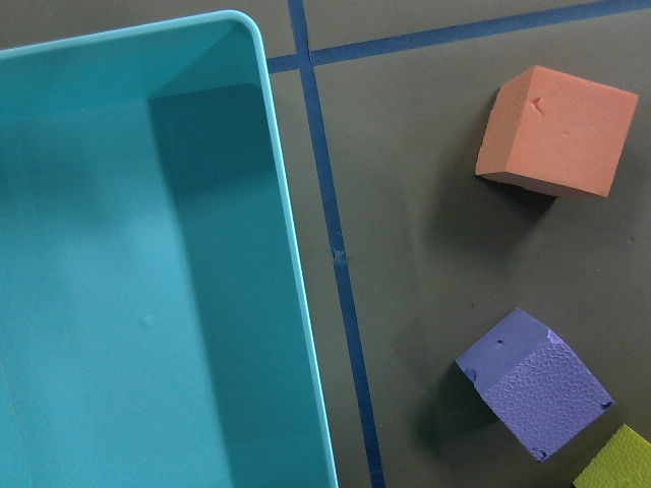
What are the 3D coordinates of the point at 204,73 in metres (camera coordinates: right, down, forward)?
(-0.074, -0.105, 0.288)

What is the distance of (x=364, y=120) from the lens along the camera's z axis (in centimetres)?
32.4

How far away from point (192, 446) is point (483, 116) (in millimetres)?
317

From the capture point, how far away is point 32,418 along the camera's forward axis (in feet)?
1.139

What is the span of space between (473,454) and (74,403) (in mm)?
299

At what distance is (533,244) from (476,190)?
57mm

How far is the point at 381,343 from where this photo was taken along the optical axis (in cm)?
34.5

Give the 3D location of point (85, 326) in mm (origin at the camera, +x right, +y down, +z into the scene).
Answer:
(-172, 57, 339)

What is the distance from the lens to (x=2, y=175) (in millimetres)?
324

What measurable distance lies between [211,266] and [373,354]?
13.3 cm

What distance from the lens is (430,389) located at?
35.1cm

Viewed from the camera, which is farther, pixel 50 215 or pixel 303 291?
pixel 50 215

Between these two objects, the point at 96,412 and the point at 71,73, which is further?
the point at 96,412

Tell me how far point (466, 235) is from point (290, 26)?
0.187 m

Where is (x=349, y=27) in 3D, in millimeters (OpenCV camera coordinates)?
(16, -146, 316)

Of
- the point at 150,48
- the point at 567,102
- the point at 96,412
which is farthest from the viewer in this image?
the point at 96,412

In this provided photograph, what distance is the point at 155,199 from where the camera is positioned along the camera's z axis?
328mm

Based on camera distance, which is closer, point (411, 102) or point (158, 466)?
point (411, 102)

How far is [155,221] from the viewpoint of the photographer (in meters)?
0.330

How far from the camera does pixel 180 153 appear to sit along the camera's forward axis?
32.4 centimetres

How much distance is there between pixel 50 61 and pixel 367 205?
0.203 m

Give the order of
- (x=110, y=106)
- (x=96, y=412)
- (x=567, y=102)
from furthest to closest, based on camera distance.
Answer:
(x=96, y=412) > (x=110, y=106) > (x=567, y=102)

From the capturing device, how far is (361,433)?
354 millimetres
